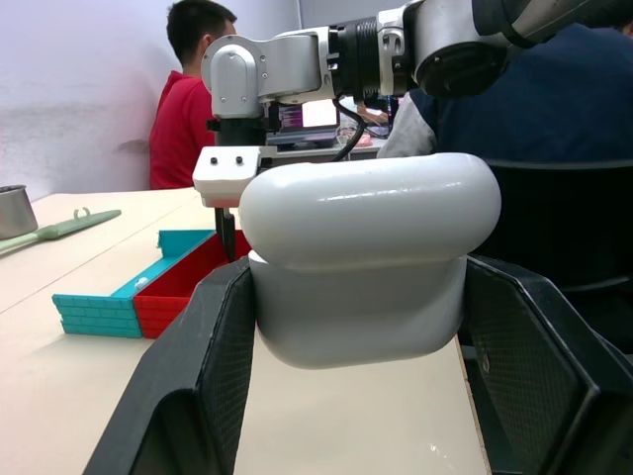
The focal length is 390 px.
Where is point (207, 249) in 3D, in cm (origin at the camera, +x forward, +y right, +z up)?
(39.5, -10.8, -1.0)

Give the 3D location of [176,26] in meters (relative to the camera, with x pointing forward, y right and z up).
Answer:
(1.001, -0.356, 0.554)

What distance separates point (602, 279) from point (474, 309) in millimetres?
894

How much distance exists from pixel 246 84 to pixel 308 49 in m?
0.056

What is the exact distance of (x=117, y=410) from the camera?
2.26 inches

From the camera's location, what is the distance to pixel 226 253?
0.380 m

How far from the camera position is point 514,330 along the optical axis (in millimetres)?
71

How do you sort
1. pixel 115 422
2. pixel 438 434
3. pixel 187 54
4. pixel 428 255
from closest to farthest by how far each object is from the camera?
pixel 115 422 < pixel 428 255 < pixel 438 434 < pixel 187 54

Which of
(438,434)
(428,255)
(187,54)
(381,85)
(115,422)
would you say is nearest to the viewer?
(115,422)

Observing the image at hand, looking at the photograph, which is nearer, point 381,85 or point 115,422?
point 115,422

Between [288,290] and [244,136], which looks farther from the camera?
[244,136]

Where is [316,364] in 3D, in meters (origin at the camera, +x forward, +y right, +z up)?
(0.092, 0.001, -0.029)

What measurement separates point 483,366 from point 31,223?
78.8 centimetres

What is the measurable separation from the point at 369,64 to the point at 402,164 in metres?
0.263

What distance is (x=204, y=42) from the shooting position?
1.001m

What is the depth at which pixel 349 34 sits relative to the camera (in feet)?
0.999

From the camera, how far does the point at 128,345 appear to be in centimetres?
31.2

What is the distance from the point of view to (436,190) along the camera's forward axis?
7.3 cm

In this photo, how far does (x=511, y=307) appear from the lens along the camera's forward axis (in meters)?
0.073

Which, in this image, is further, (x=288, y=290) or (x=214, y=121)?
(x=214, y=121)

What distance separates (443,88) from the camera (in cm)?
30.3

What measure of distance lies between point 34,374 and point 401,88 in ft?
1.168

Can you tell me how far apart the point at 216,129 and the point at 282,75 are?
0.234 feet
